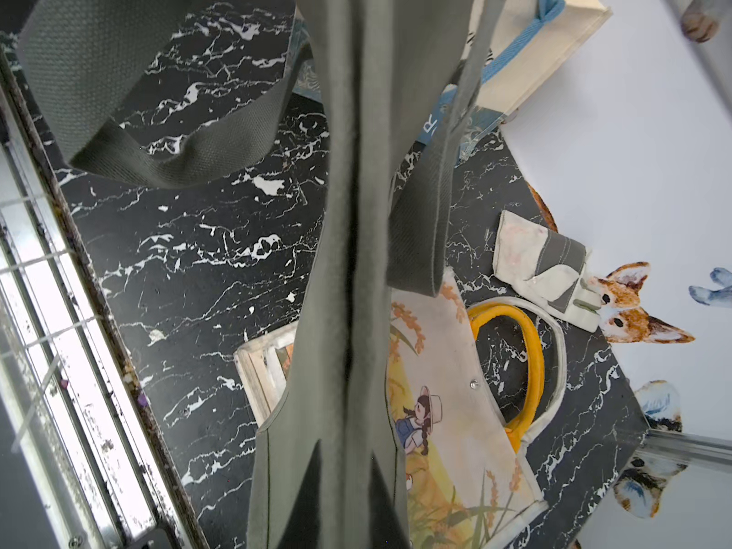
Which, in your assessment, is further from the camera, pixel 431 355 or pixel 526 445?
pixel 526 445

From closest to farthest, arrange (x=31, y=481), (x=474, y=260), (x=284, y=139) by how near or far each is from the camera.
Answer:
(x=31, y=481)
(x=284, y=139)
(x=474, y=260)

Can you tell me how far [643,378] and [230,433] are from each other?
0.740 m

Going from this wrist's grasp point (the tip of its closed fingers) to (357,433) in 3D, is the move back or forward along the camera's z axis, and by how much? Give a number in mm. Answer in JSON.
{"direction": "back", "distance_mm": 23}

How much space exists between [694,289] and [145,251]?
2.592ft

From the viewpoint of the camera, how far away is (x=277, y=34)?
0.474 m

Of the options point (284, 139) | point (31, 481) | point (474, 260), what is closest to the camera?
point (31, 481)

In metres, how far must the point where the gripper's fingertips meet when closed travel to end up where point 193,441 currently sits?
0.305

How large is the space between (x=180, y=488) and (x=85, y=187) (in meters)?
0.325

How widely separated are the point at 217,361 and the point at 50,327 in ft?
0.531

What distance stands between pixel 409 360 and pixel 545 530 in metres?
0.332

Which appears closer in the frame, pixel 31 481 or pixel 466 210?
pixel 31 481

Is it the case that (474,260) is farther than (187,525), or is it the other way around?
(474,260)

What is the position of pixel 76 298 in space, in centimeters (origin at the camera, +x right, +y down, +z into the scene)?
(-30.4, 2.4, 30.1)

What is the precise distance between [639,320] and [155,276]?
0.781m

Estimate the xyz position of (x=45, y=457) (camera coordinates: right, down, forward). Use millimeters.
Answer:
(-298, 159, 263)

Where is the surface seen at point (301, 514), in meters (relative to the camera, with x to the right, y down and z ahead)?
(-0.014, 0.047, 0.063)

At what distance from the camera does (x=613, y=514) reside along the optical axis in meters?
0.547

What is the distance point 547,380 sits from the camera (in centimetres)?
52.9

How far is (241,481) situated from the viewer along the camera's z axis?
323 millimetres

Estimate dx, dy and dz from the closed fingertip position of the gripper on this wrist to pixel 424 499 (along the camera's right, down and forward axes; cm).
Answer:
(7.2, 19.1, 26.2)

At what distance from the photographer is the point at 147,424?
1.001ft

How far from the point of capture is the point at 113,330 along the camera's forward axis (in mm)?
316

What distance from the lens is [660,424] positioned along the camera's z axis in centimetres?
62.6

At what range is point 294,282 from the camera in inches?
15.54

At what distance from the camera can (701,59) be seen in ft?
1.416

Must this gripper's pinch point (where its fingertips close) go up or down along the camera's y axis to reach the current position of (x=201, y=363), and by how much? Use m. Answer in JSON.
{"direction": "down", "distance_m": 0.041}
